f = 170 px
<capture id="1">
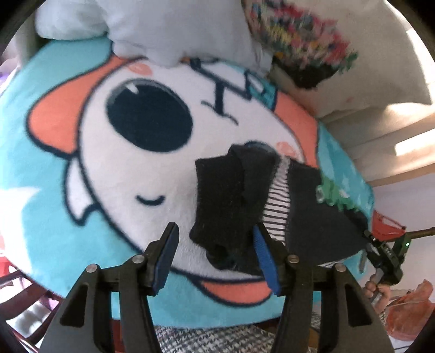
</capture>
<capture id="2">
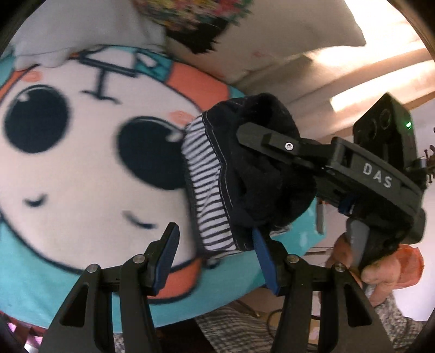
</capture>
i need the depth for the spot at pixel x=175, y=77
22.2 centimeters
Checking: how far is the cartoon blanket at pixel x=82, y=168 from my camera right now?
12.0 centimeters
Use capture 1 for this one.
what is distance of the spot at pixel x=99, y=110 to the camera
13.2 centimeters
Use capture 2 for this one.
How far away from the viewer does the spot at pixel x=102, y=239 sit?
11.9 centimeters
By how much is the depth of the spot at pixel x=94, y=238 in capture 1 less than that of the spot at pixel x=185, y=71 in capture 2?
12.7 centimeters
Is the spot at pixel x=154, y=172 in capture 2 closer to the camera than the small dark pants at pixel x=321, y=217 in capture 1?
Yes
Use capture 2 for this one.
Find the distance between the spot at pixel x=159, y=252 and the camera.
8.1 centimeters
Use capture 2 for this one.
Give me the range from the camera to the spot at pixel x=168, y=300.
13.9 centimeters
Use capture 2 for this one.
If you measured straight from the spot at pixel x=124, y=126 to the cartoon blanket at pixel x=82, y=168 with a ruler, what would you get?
6.8 centimeters
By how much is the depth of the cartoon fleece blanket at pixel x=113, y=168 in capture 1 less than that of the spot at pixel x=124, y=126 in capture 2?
2.7 centimeters
